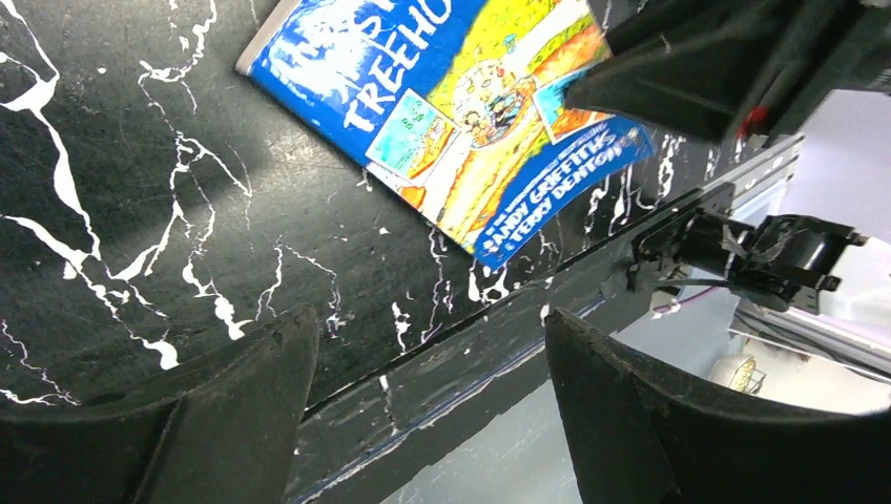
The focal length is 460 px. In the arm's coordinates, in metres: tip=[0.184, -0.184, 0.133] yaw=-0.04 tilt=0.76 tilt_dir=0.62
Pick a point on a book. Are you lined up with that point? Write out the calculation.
Book: pixel (425, 81)
Where the gripper would land if lowered straight down: (293, 211)
Gap right in the picture: about 0.059 m
Gap up in the picture: about 0.063 m
Picture right, in the arm's axes = (cos(yaw), sin(yaw)) = (cos(-0.04), sin(-0.04)) = (0.999, -0.040)
Picture up, in the arm's axes = (-sin(yaw), cos(yaw)) = (0.040, 0.999)
Move = gap right * picture right + gap up * picture up = 0.059 * (0.999, -0.040) + 0.063 * (0.040, 0.999) = (0.061, 0.061) m
Target = tip + move = (0.184, -0.184) + (0.061, 0.061) = (0.245, -0.123) m
Distance to move = sqrt(0.061^2 + 0.061^2) = 0.086 m
Lined up (within 0.02 m)? 0.086 >= 0.02, so no
